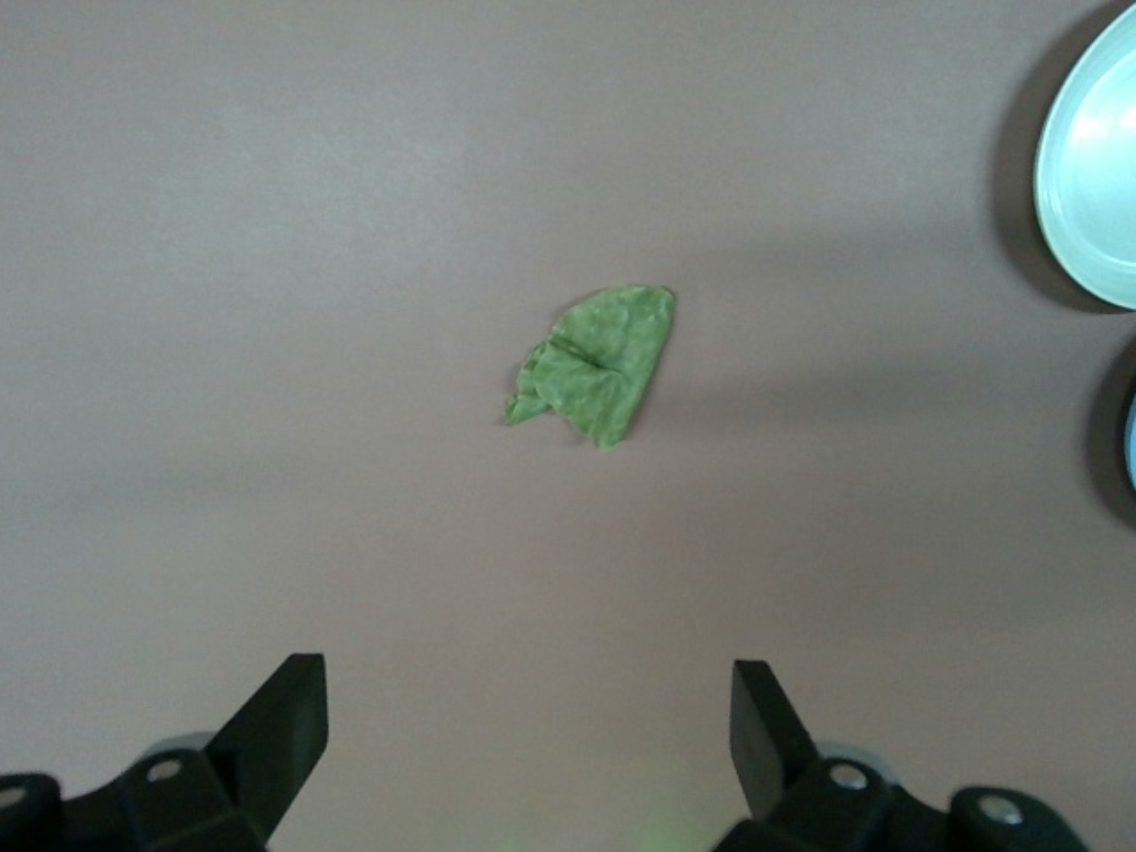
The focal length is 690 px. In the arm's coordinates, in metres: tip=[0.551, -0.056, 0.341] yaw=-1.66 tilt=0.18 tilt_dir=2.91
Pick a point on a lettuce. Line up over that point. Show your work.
Lettuce: pixel (595, 368)
Going straight down, the gripper lands at: (569, 397)
Error right in the image ≈ 0.017 m
Error up in the image ≈ 0.020 m
Image right, in the arm's axes = (cos(yaw), sin(yaw)) = (cos(-1.66), sin(-1.66)) = (-0.089, -0.996)
Image up, in the arm's axes = (-sin(yaw), cos(yaw)) = (0.996, -0.089)
Move = error right * image right + error up * image up = 0.017 * (-0.089, -0.996) + 0.020 * (0.996, -0.089) = (0.018, -0.019) m
Target = tip + move = (0.551, -0.056) + (0.018, -0.019) = (0.569, -0.075) m
Distance to move = sqrt(0.018^2 + (-0.019)^2) = 0.026 m
Lined up before moving (within 0.02 m)? 0.026 >= 0.02, so no
